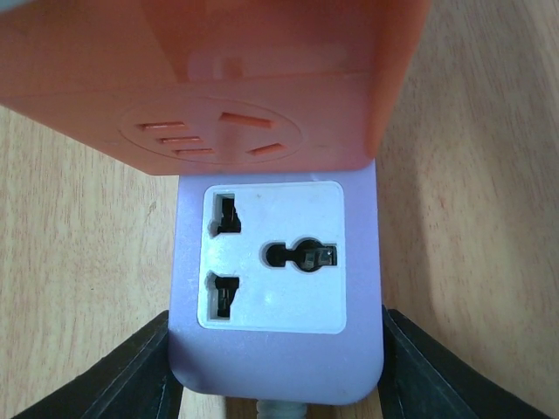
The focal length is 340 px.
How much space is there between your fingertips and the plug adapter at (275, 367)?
21 mm.

